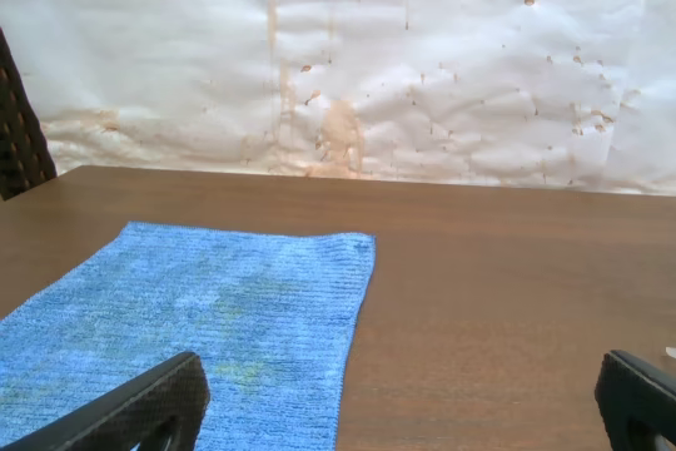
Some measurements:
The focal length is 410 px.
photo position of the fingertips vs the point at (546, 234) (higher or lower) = lower
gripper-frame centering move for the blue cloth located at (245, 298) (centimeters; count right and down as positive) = -14.8, 14.9
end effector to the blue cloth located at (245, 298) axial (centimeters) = 22.1
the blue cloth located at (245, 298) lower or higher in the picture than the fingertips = higher
